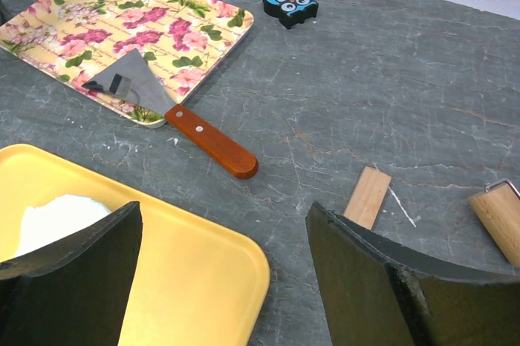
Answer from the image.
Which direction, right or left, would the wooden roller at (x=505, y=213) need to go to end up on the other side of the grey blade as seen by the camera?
left
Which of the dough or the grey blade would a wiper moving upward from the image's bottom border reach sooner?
the dough
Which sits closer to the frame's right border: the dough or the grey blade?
the grey blade
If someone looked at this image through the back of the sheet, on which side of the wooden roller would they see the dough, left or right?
right
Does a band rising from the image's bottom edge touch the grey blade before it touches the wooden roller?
no
